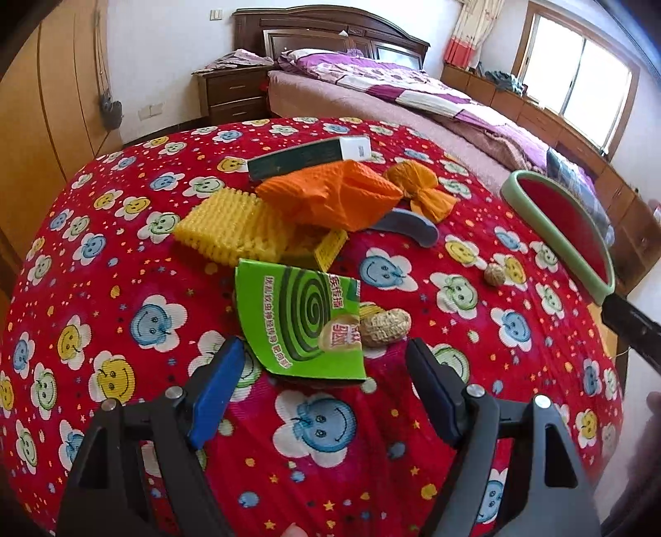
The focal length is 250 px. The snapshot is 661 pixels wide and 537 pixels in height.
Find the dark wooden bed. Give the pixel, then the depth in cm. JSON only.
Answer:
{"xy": [372, 95], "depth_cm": 95.5}

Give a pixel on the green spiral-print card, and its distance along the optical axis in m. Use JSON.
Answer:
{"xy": [301, 318], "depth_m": 0.114}

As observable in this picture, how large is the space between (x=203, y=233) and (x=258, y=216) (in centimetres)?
3.4

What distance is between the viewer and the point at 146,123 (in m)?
1.198

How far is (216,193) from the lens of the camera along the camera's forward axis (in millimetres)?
166

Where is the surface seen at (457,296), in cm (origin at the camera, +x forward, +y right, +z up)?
(15.2, 8.5, -1.5)

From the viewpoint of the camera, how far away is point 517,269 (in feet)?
0.575

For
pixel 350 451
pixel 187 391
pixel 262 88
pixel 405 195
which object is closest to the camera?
pixel 187 391

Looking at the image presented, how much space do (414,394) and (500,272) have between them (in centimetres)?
11.4

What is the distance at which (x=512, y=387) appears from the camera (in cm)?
11.4

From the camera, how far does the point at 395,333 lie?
124mm

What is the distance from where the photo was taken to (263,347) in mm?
108

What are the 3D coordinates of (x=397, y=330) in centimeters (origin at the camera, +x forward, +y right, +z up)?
(12.4, 3.5, -2.9)

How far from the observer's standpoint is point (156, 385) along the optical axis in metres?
0.096

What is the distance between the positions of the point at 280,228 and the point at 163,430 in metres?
0.111

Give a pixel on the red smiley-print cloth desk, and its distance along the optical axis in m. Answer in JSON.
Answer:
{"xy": [124, 256], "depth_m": 0.140}

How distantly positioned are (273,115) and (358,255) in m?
1.623

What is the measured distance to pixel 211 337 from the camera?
0.118 m

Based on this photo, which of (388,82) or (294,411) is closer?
(294,411)

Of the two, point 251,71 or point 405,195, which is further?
point 251,71
